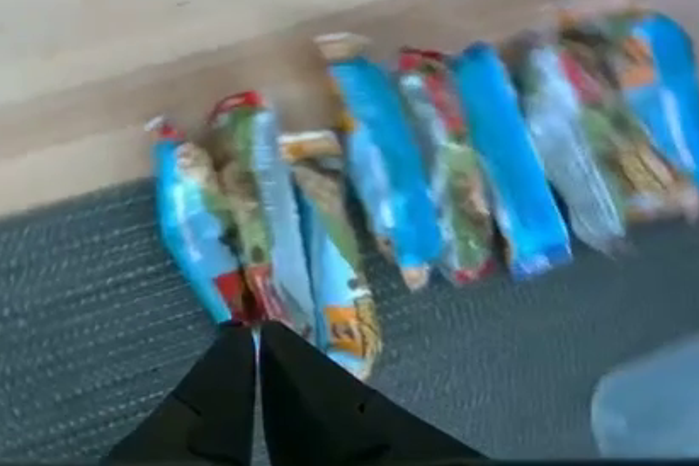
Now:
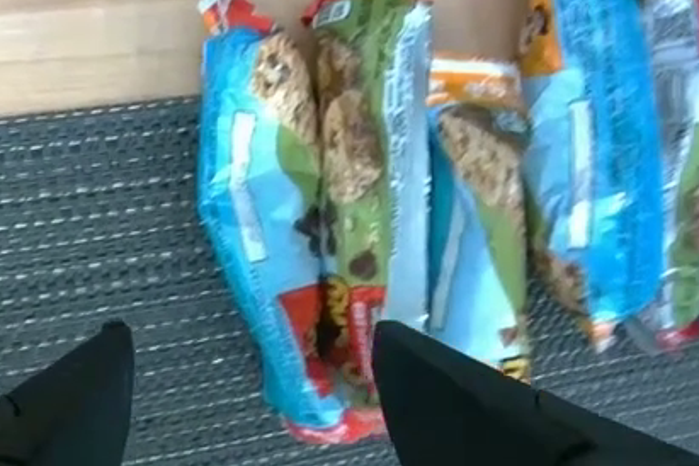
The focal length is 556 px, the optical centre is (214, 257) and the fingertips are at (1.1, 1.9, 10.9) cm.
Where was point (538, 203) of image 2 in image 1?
[364, 205]
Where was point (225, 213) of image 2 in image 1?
[178, 238]
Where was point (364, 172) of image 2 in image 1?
[248, 204]
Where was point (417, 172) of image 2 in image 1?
[286, 198]
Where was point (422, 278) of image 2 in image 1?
[302, 256]
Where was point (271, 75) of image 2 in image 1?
[187, 162]
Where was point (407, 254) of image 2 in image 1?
[288, 245]
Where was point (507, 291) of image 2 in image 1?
[347, 258]
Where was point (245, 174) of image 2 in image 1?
[185, 215]
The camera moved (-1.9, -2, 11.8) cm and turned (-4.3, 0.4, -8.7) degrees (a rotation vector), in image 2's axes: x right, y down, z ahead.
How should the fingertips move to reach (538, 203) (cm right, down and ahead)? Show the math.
Same point in image 1: (364, 205)
Lens distortion: small
With the camera's turn undone = (364, 205) rotated by (4.3, -0.4, 8.7) degrees = (370, 186)
Disparity in x = 370 - 538 = -168 px
Pixels from centre = 370 - 214 = 156 px
Depth = (focal length * move right - pixels from centre * move ahead) / disparity = (556 * (-1.9) - 156 * 11.8) / (-168) = (-1056.4 - 1840.8) / (-168) = -2897.2 / (-168) = 17.2 cm
Right of the camera = (x - centre x) * depth / focal length = (538 - 214) * 17.2 / 556 = 10.0 cm
Down from the camera = (y - centre y) * depth / focal length = (203 - 257) * 17.2 / 556 = -1.7 cm
From the fingertips = (right, down, depth) - fingertips = (10.0, -1.7, 17.2) - (1.1, 1.9, 10.9) = (8.9, -3.6, 6.3) cm
Would the fingertips close on that exact spot? no
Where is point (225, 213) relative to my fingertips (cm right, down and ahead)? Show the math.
Same point in image 1: (178, 238)
Lens distortion: small
With the camera's turn undone = (178, 238) rotated by (4.3, -0.4, 8.7) degrees = (180, 191)
Disparity in x = 180 - 225 = -45 px
Pixels from centre = 180 - 214 = -34 px
Depth = (focal length * move right - pixels from centre * move ahead) / disparity = (556 * (-1.9) - (-34) * 11.8) / (-45) = (-1056.4 - (-401.2)) / (-45) = -655.2 / (-45) = 14.6 cm
Right of the camera = (x - centre x) * depth / focal length = (225 - 214) * 14.6 / 556 = 0.3 cm
Down from the camera = (y - centre y) * depth / focal length = (213 - 257) * 14.6 / 556 = -1.2 cm
From the fingertips = (right, down, depth) - fingertips = (0.3, -1.2, 14.6) - (1.1, 1.9, 10.9) = (-0.8, -3.1, 3.7) cm
Would the fingertips close on that exact spot? no
